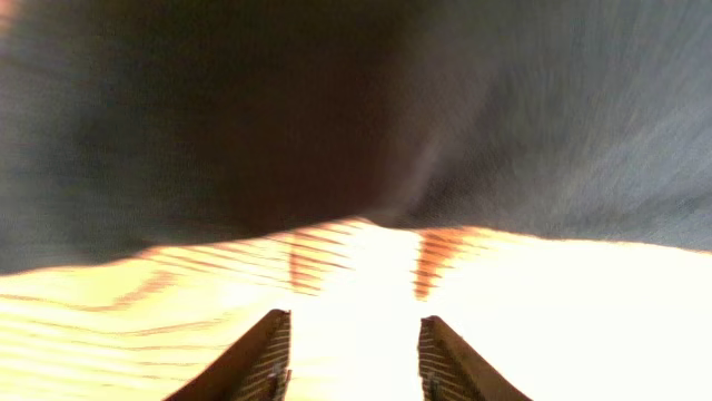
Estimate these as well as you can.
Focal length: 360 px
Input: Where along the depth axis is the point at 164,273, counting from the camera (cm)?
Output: 10.5
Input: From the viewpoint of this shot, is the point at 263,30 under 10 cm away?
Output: yes
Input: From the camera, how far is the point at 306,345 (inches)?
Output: 4.5
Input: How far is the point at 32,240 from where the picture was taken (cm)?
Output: 10.2
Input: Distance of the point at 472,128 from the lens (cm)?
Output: 8.2
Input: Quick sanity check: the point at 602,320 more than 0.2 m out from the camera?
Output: no
